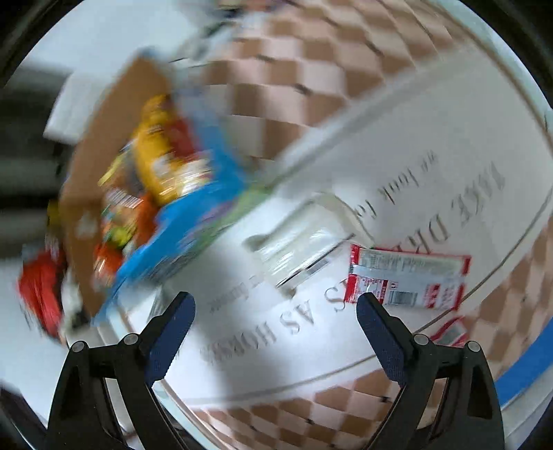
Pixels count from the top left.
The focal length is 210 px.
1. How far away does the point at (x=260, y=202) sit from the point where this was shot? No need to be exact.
0.24 m
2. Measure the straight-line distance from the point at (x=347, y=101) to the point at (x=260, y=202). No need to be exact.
0.16 m
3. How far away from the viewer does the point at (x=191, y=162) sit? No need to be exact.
0.21 m
